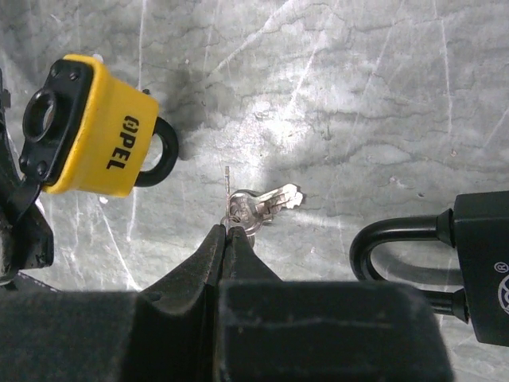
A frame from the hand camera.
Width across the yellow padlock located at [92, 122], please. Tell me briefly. My estimate is 2.5 inches.
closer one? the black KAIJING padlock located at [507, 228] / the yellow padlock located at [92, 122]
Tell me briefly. The closer one is the black KAIJING padlock.
